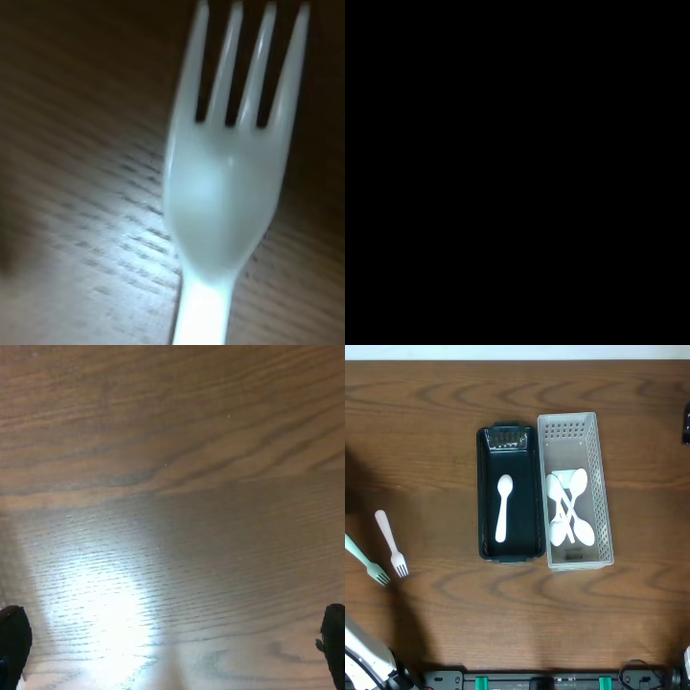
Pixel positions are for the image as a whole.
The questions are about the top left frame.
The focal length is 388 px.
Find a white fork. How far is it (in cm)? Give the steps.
Position in the image: (228, 189)
Endpoints: (163, 184), (276, 204)
Span in pixels = √((276 - 163)² + (204 - 184)²) = 115 px
True span ≈ 2.7 cm
Depth = focal length × true span / span in pixels = 388 × 2.7 / 115 = 9.1 cm
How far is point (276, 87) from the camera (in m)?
0.081
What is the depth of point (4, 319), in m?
0.115
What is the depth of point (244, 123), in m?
0.083
